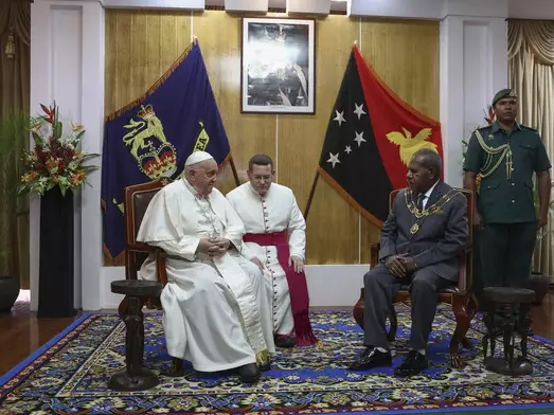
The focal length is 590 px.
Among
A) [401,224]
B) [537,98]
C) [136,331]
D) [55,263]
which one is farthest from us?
[537,98]

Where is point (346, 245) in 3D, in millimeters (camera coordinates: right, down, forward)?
(688, 370, 5807)

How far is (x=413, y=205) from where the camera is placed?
11.9 feet

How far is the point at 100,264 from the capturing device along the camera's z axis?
542 centimetres

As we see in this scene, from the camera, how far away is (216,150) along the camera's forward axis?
5532 millimetres

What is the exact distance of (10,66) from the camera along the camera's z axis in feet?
19.8

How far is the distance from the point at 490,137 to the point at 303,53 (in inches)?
87.2

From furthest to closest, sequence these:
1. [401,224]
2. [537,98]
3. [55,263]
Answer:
1. [537,98]
2. [55,263]
3. [401,224]

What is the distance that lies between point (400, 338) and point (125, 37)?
12.1ft

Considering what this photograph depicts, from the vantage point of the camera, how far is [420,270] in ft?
11.4

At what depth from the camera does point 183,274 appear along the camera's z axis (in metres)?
3.41

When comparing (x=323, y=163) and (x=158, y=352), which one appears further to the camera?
(x=323, y=163)

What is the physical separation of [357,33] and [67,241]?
334cm

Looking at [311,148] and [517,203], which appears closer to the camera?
[517,203]

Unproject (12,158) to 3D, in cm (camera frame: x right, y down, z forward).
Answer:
(-238, -44, 533)

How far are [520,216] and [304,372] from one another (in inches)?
73.6

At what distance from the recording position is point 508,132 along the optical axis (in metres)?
4.12

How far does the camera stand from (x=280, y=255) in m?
4.18

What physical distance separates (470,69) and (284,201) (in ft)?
8.98

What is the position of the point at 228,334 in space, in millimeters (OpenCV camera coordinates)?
(-266, 691, 3227)

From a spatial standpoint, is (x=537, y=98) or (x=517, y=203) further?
(x=537, y=98)

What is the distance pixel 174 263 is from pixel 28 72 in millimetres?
3588

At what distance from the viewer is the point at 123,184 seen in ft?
18.0
